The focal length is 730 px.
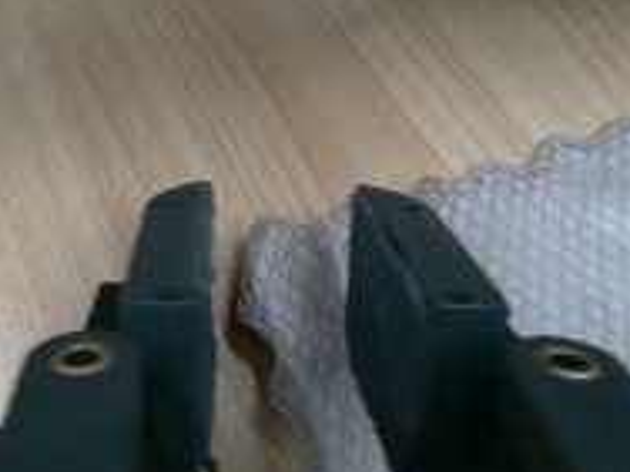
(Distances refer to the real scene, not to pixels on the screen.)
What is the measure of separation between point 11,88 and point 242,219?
49 mm

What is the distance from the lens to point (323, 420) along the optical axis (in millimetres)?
106

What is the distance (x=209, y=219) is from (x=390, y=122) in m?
0.054

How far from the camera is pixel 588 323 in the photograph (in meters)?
0.120

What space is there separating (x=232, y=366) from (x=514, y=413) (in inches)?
1.93

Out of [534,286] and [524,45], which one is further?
[524,45]

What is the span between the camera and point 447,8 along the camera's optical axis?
5.78 inches

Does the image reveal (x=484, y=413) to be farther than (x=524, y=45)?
No

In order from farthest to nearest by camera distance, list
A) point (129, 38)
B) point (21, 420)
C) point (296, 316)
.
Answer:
point (129, 38) > point (296, 316) > point (21, 420)

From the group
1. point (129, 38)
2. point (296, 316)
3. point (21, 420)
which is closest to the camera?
point (21, 420)

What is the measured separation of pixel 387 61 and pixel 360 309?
62 mm

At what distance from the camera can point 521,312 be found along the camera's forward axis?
0.119m

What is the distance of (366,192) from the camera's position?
0.318 ft

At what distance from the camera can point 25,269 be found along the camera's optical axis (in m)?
0.110

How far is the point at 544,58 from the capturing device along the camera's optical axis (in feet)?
0.473

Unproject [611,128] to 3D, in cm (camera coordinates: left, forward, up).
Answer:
(-5.3, 13.8, 1.9)

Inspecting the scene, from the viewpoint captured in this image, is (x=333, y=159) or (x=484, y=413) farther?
(x=333, y=159)

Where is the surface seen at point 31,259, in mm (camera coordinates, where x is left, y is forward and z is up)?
(45, 110, -4)

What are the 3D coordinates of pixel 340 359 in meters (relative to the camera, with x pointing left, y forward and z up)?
(-0.003, 0.110, -0.018)

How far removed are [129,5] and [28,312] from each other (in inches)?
2.53

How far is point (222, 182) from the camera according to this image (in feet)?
0.400

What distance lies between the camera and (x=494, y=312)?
0.074 m
